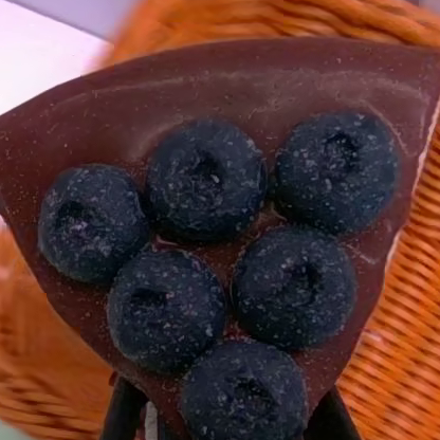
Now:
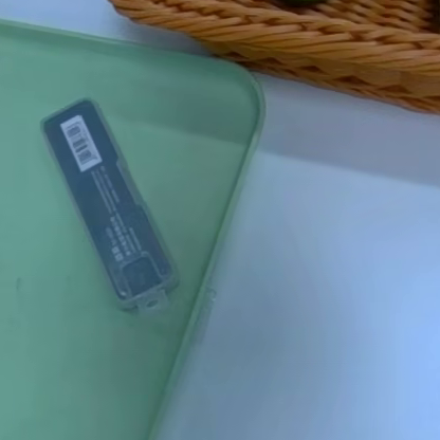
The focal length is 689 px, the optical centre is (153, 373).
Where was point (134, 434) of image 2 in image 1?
out of view
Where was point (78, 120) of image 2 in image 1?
out of view
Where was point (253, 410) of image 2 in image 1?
out of view
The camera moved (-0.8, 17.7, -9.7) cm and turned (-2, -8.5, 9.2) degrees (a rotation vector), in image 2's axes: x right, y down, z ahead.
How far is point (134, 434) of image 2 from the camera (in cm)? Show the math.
In image 1: out of view, so can't triangulate
Estimated depth ≈ 36.3 cm
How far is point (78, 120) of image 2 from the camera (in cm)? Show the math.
In image 1: out of view, so can't triangulate
Estimated depth ≈ 39.1 cm
